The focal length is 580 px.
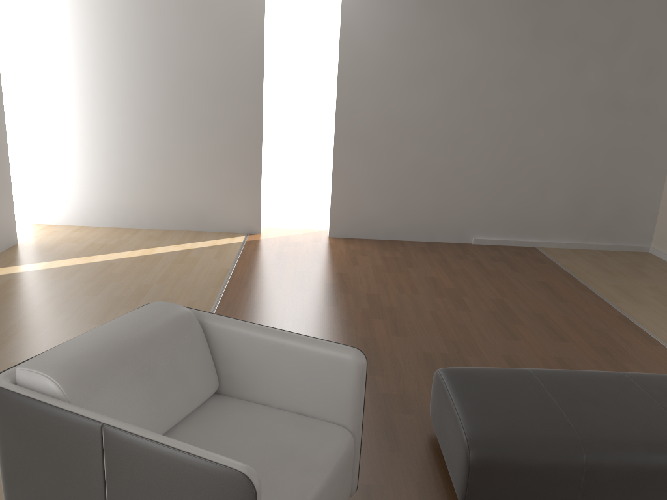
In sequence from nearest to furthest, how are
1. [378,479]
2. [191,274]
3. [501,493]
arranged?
[501,493], [378,479], [191,274]

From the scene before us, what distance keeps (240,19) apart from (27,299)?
3.10 metres

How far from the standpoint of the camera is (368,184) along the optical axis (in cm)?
581

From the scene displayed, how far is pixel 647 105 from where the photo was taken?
223 inches

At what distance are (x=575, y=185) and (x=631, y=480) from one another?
4311 mm

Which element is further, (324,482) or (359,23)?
(359,23)

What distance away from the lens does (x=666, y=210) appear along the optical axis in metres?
5.86

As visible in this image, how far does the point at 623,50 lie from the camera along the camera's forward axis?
18.1ft

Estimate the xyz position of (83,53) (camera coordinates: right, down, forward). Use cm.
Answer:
(-234, -183, 540)

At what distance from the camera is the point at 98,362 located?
5.74 ft

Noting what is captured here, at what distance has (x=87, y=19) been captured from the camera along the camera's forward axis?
17.4 ft

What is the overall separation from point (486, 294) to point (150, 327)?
3151 millimetres

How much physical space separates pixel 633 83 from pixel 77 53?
5315 mm

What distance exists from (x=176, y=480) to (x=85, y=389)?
0.45m

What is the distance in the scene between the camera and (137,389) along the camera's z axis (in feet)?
6.01

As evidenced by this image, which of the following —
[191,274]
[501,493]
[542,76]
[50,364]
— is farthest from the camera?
[542,76]

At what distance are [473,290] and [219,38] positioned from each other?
10.7 ft

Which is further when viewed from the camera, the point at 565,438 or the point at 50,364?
the point at 565,438

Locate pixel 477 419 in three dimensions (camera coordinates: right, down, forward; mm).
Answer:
(545, 644, 2193)

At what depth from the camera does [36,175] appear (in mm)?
5699

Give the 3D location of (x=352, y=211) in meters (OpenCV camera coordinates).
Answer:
(0.19, -0.39, 5.89)

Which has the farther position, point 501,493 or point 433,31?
point 433,31

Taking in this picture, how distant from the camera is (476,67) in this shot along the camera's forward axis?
5528mm
